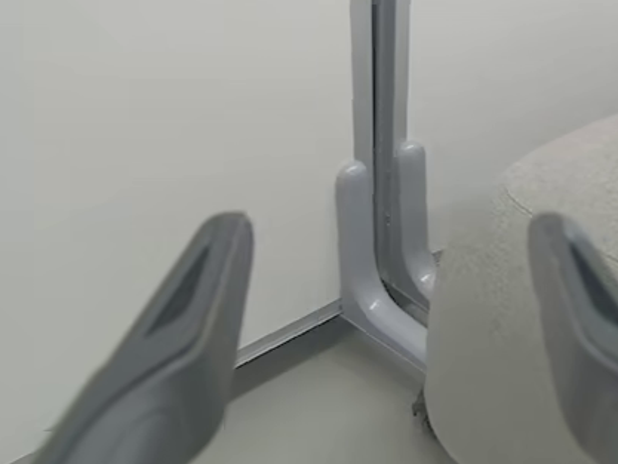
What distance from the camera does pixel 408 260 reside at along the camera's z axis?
82.7cm

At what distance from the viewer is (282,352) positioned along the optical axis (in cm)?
86.3

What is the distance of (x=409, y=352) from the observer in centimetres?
76.4

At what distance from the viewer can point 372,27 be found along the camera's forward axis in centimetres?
68.9

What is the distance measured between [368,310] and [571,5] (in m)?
0.438

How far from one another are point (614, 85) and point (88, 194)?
2.313 ft

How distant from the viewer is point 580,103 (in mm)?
917

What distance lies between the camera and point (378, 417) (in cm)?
76.7

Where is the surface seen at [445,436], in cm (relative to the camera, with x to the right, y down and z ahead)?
(10.8, 15.9, 56.6)

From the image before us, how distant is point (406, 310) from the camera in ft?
2.683

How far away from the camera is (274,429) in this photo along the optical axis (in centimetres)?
76.6

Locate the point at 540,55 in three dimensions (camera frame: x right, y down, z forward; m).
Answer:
(0.278, -0.213, 0.831)

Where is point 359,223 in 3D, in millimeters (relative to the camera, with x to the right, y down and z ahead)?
(56, -10, 777)

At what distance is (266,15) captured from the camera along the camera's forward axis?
24.29 inches

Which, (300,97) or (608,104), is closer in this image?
(300,97)

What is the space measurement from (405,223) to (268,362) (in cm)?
22.4

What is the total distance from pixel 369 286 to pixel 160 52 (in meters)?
0.355

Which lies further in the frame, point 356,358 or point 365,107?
point 356,358

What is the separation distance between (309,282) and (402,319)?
11.0cm

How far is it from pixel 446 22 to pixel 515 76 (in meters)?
0.140
